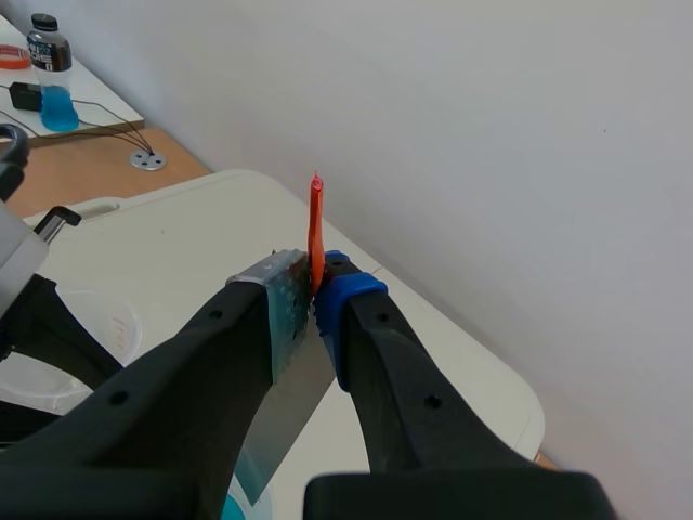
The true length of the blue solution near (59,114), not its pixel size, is 9.1 cm.
